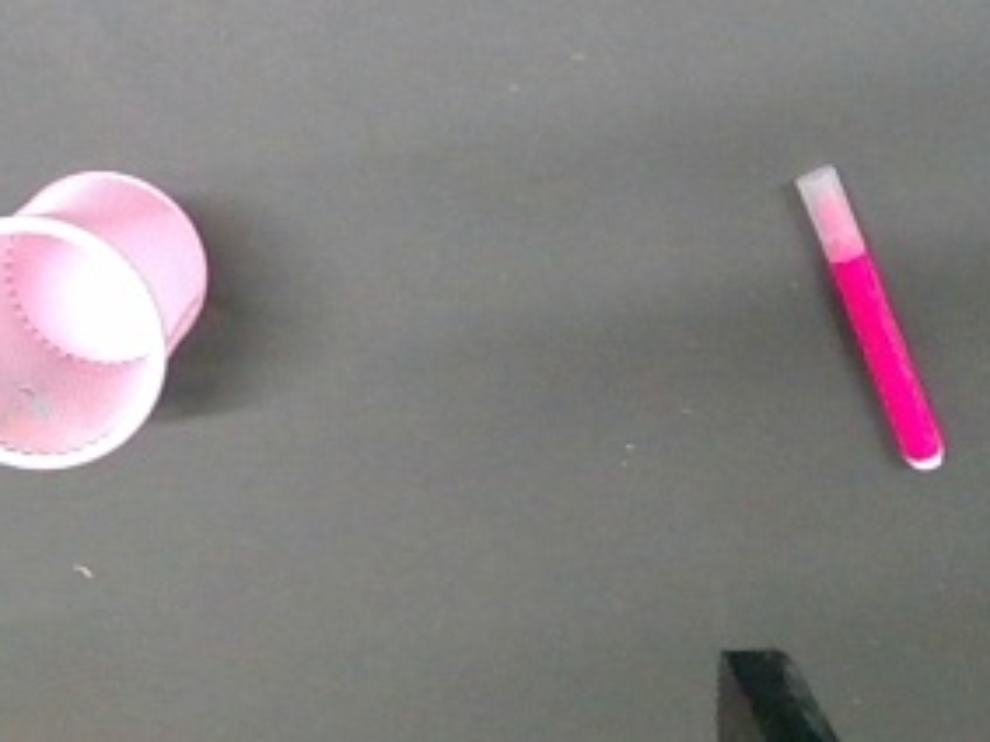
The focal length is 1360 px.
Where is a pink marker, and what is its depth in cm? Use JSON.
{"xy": [834, 218], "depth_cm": 52.4}
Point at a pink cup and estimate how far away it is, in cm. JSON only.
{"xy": [47, 313], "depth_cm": 52.8}
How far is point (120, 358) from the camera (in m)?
0.527
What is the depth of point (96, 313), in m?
0.528
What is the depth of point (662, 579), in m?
0.569
